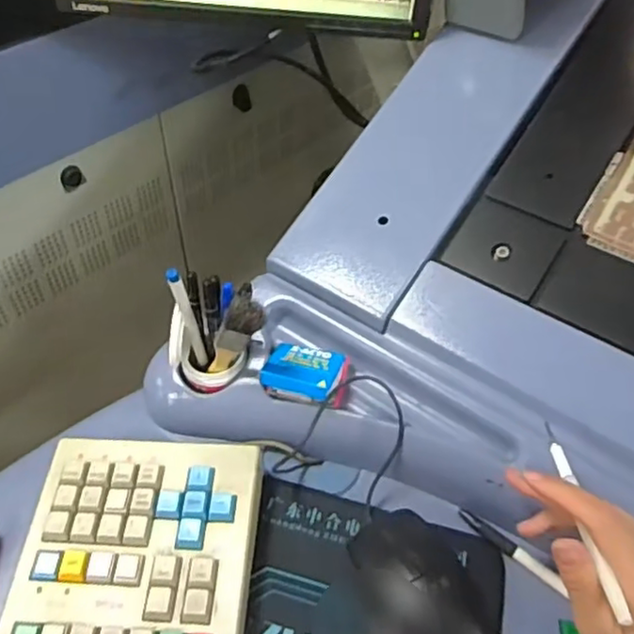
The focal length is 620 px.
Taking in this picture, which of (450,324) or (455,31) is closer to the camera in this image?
(450,324)

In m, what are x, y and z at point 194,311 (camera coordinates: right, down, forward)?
(-0.099, -0.006, 0.496)

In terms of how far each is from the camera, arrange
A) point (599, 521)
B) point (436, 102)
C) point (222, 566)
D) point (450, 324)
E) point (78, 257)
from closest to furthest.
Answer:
1. point (599, 521)
2. point (222, 566)
3. point (450, 324)
4. point (436, 102)
5. point (78, 257)

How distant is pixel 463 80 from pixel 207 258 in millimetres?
713

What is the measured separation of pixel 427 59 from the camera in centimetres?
59.6

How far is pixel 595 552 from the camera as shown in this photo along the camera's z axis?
367mm

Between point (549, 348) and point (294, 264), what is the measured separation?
0.714 ft

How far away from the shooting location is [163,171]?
100.1cm

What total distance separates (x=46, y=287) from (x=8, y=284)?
0.215 feet

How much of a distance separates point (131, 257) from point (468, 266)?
0.700m

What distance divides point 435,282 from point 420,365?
69 millimetres

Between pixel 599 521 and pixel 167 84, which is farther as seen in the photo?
pixel 167 84

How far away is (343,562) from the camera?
1.483ft

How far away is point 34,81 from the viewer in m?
0.714

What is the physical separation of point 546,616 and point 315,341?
0.827 ft

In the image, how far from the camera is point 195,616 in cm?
41.4

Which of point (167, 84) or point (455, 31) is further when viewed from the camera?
point (167, 84)

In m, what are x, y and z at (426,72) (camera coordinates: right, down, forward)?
(0.105, -0.237, 0.589)

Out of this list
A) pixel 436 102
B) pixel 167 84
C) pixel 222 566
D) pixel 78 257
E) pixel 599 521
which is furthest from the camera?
pixel 78 257

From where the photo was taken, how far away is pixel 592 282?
484 mm

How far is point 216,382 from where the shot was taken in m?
0.515

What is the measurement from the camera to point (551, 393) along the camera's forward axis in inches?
18.19

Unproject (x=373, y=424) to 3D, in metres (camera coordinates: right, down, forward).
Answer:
(0.042, 0.080, 0.488)
